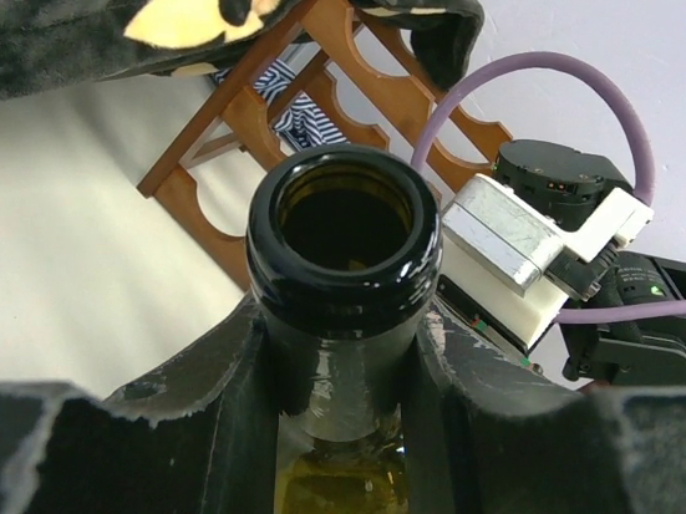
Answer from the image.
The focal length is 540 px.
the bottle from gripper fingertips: 55 millimetres
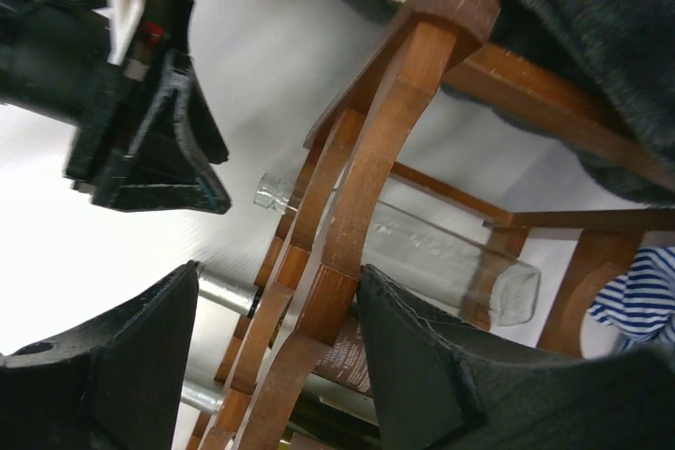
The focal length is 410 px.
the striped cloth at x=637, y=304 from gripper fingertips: 426 millimetres
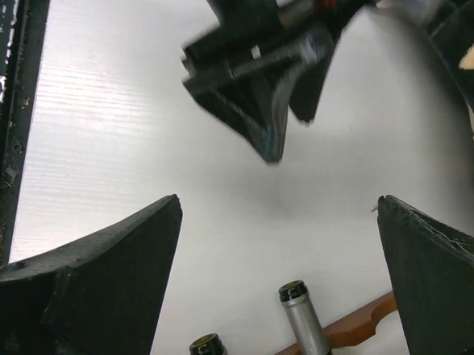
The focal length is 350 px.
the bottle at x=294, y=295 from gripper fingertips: 209 millimetres
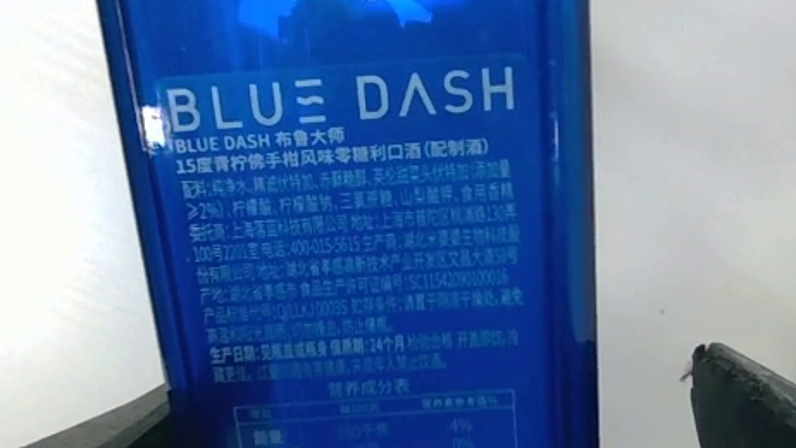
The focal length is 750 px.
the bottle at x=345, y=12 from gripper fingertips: 81 millimetres
